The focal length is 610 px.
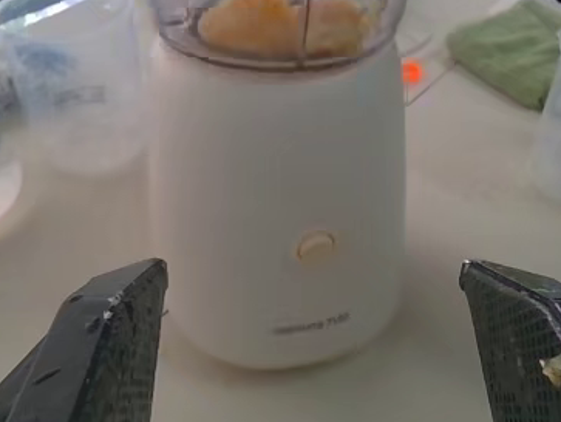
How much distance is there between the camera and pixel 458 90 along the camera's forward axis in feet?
1.763

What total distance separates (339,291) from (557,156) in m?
0.228

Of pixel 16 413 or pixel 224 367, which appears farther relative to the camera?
pixel 224 367

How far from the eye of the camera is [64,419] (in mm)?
59

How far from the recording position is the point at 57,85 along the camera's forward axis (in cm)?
39.6

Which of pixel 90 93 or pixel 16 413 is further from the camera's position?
pixel 90 93

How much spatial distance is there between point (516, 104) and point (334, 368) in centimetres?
32.2

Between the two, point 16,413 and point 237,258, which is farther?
point 237,258

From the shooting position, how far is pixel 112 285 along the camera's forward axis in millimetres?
83

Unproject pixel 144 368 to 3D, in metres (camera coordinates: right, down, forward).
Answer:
(-0.020, 0.023, 0.087)

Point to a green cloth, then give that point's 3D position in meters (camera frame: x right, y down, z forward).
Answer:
(513, 45), at (0.204, -0.145, 0.548)

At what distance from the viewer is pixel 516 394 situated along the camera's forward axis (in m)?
0.083

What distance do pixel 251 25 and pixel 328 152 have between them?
0.056 metres

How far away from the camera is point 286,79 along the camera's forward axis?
0.230m

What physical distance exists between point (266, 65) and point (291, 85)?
0.46 inches

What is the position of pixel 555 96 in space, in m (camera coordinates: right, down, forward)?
(0.179, -0.075, 0.408)

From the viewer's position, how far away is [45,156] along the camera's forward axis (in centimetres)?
43.8

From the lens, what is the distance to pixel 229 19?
0.223 meters
